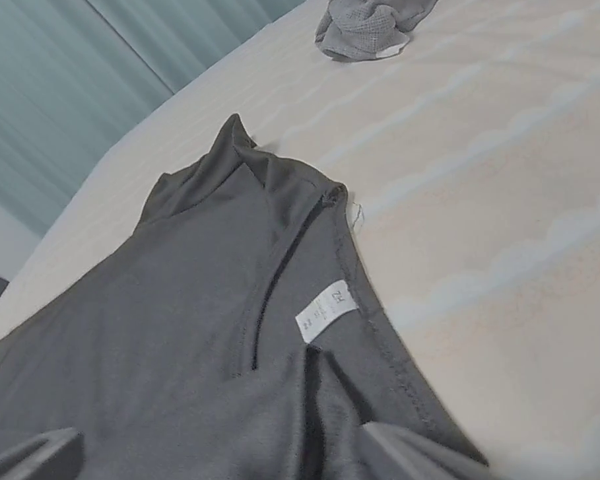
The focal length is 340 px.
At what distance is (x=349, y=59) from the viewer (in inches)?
14.74

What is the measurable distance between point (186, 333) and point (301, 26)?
75.8 centimetres

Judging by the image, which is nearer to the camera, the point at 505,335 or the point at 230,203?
the point at 505,335

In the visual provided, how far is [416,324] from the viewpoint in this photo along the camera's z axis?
0.469 ft

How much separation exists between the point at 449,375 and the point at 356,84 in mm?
290

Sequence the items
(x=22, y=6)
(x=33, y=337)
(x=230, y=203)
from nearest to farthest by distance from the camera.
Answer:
(x=230, y=203)
(x=33, y=337)
(x=22, y=6)

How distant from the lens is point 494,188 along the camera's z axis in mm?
168

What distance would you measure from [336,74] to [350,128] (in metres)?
0.133

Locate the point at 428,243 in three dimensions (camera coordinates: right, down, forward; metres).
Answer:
(0.063, 0.001, 0.168)

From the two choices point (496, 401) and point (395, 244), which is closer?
point (496, 401)

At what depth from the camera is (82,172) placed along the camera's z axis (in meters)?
1.801

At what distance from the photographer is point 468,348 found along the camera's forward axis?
125 mm

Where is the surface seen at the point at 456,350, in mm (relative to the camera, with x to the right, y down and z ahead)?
(62, 41, 128)

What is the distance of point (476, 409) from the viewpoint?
10.9 cm

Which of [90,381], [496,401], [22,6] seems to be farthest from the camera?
[22,6]

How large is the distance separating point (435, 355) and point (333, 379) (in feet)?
0.136

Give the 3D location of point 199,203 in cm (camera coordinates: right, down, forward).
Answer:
(-9.7, -3.6, 32.3)

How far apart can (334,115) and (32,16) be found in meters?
1.839

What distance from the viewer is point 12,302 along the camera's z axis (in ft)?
1.967

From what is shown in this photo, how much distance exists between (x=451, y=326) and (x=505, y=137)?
0.391 ft

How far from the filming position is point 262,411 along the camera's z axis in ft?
0.438

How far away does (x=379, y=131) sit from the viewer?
0.256m

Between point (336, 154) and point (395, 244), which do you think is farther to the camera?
point (336, 154)
